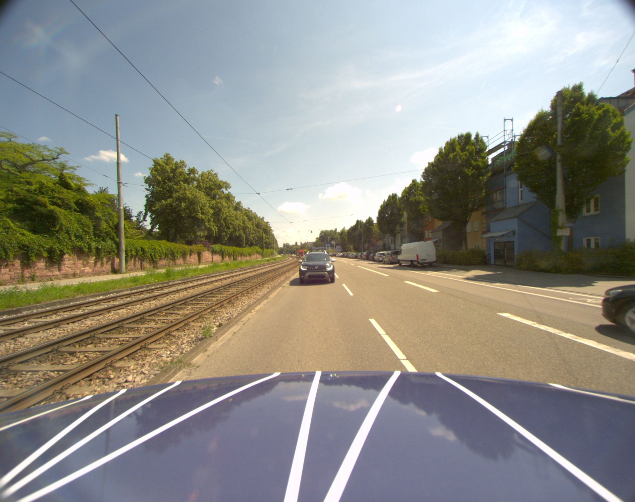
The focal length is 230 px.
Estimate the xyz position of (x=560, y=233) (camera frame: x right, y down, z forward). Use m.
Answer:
(14.30, -1.05, 13.66)

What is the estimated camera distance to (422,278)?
13877 mm

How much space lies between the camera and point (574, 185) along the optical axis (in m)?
14.2

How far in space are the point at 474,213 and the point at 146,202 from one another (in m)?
48.2

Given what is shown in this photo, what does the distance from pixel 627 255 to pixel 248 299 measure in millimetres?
20327

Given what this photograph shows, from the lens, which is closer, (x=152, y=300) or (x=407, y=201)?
(x=152, y=300)

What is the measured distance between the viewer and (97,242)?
15726mm

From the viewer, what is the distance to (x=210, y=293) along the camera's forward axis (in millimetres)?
9938

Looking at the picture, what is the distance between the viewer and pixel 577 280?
38.9 feet

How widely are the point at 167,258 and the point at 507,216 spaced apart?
31.3 m

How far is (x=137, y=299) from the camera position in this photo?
9.67 m

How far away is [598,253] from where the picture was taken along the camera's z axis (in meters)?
12.8

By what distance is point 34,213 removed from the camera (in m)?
12.8

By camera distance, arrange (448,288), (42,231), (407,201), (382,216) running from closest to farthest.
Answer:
(448,288)
(42,231)
(407,201)
(382,216)

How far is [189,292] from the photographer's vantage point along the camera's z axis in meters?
10.9

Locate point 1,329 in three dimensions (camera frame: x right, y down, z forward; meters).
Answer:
(-7.65, 1.89, 5.66)

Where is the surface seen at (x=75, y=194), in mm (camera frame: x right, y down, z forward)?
(-15672, -3660, 15263)

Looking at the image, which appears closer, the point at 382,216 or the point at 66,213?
the point at 66,213

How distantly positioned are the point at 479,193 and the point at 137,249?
1194 inches

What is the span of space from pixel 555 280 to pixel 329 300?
12823mm

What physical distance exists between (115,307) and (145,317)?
348 centimetres

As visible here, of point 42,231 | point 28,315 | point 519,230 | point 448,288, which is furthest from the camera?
point 519,230

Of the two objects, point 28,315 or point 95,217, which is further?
point 95,217
